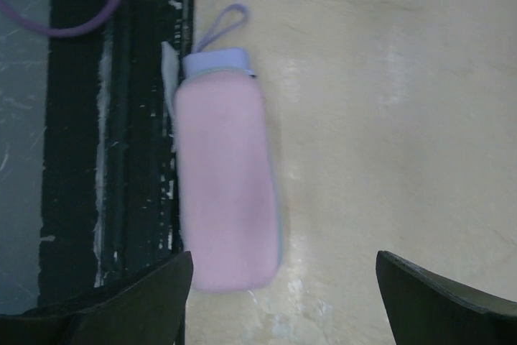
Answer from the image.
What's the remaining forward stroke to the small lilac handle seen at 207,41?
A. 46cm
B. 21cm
B.
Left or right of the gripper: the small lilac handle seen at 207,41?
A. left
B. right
A.
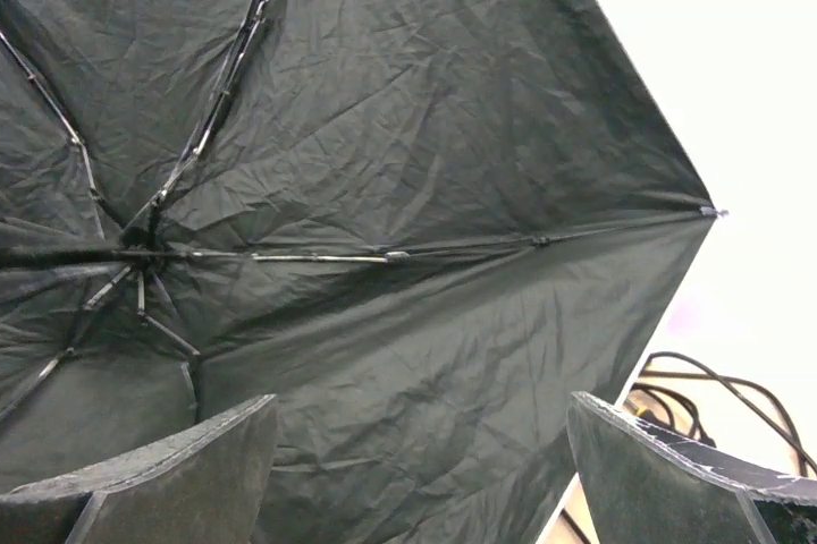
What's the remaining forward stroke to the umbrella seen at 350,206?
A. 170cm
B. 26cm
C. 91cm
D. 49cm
B.
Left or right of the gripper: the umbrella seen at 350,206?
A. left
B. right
A.
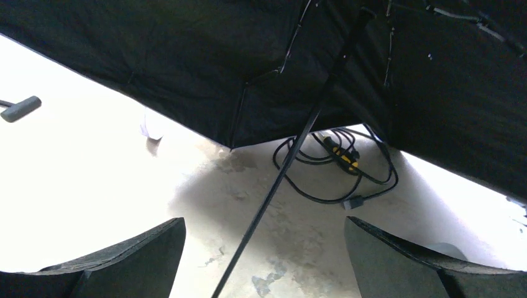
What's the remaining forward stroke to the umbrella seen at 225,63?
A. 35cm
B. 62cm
A.
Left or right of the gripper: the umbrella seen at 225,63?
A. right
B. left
B.
